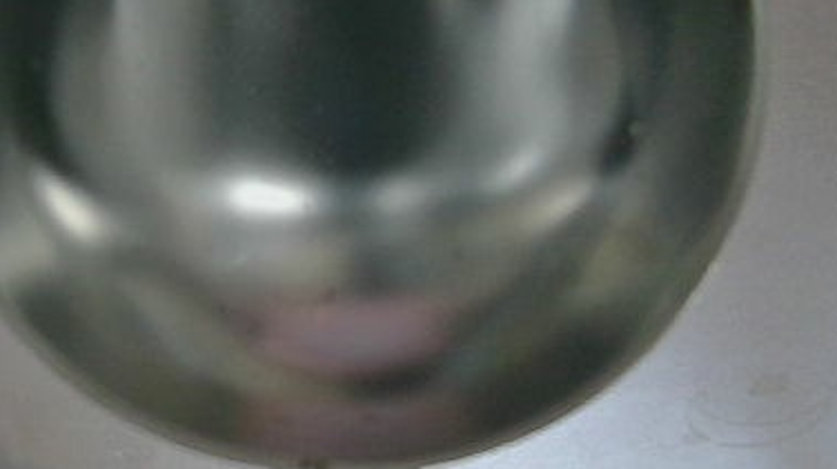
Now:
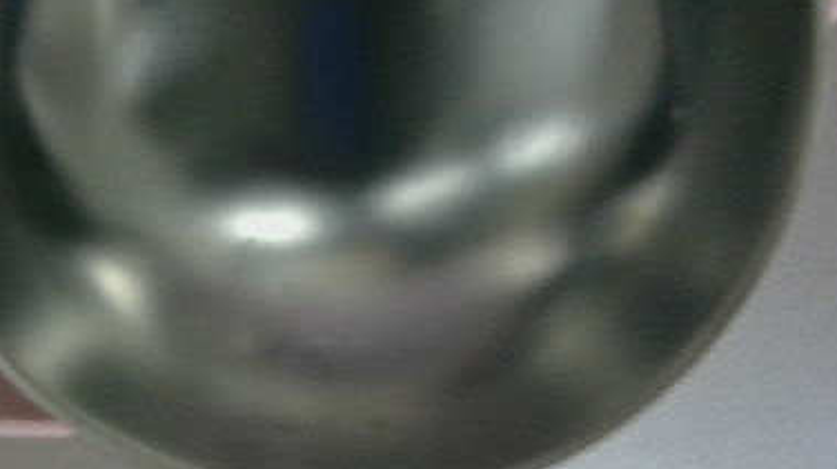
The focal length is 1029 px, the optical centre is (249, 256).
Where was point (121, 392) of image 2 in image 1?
moved
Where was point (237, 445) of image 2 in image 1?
moved
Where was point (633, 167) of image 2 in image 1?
moved
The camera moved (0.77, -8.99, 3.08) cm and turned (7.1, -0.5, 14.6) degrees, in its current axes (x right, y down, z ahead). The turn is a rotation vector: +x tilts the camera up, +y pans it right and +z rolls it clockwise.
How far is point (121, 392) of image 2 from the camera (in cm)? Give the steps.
Match in image 1: it moved, so can't triangulate
Depth by eye ≈ 11.3 cm
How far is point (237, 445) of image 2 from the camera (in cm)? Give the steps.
Match in image 1: it moved, so can't triangulate
Depth by eye ≈ 11.3 cm
